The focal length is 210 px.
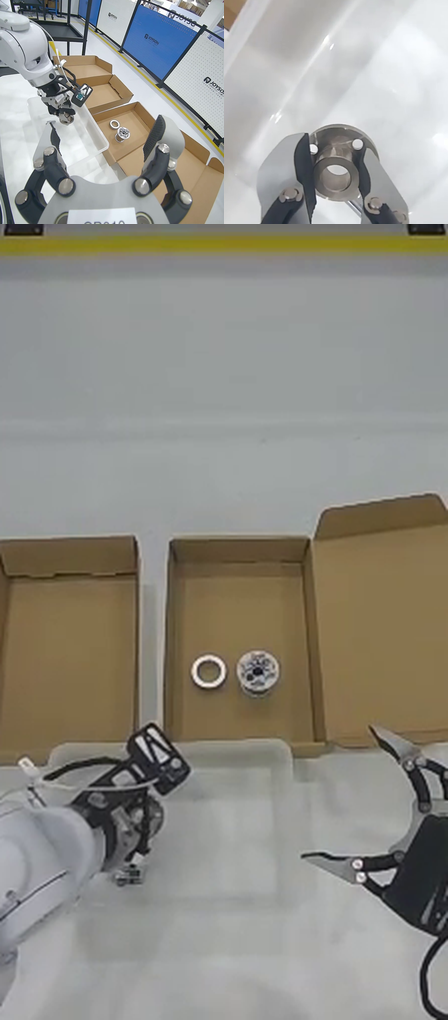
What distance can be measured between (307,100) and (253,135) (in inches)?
2.43

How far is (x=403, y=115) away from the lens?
19.0 centimetres

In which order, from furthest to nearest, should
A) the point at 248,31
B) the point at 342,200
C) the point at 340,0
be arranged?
the point at 340,0, the point at 342,200, the point at 248,31

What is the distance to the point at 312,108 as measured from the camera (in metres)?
0.19

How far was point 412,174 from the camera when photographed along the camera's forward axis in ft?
0.64

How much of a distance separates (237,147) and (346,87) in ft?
0.37

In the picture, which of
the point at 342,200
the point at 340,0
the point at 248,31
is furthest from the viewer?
the point at 340,0

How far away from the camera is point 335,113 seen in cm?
19.1

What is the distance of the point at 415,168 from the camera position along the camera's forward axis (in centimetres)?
19.6

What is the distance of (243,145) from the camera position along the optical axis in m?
0.19

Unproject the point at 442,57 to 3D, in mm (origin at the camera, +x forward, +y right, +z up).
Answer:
(185, 87, 44)

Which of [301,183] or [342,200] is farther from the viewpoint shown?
[342,200]

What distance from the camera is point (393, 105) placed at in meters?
0.19

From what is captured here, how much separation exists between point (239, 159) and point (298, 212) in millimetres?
134

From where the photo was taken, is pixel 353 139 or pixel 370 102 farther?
pixel 370 102

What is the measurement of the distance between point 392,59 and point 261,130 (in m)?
0.13

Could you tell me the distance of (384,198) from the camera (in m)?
0.09

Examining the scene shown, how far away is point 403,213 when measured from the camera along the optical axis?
0.09 m

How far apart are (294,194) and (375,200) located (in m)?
0.04

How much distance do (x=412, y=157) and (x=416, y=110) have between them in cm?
4.3

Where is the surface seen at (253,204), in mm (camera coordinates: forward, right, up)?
(198, -86, -96)

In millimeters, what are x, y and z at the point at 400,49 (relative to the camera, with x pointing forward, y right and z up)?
(185, 52, 51)
